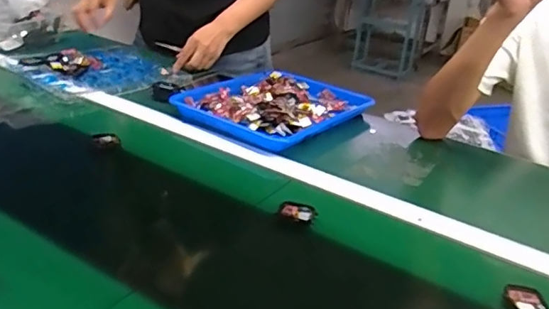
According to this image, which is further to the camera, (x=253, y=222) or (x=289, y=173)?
(x=253, y=222)

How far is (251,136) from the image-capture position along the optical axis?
802mm

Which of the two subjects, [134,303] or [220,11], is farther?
[220,11]

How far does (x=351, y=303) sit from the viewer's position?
4.145 feet

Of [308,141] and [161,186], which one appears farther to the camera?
[161,186]

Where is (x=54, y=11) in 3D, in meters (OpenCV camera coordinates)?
(-0.496, -0.321, 1.179)

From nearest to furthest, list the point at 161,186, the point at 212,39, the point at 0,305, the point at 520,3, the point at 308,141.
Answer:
1. the point at 0,305
2. the point at 520,3
3. the point at 308,141
4. the point at 212,39
5. the point at 161,186

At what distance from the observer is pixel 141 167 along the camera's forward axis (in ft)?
4.109

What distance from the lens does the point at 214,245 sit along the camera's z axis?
135.9 cm

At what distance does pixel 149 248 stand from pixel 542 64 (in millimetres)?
1003

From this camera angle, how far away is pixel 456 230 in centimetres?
64.4

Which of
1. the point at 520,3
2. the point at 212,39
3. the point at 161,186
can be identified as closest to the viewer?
the point at 520,3

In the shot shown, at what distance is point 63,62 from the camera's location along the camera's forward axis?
0.993 metres

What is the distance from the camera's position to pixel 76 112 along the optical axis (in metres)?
0.893

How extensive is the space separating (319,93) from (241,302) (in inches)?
23.29

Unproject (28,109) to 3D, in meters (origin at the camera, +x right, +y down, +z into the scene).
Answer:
(-0.621, -0.113, 1.323)

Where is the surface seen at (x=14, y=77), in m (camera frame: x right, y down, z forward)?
(-0.499, -0.147, 1.006)

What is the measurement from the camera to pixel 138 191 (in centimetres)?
129.5

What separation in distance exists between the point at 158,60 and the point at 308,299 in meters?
0.673

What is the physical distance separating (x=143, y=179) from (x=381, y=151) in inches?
25.84

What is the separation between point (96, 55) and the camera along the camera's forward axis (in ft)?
3.493

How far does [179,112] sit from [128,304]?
44.1 centimetres

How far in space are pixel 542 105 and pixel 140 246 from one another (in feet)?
3.248
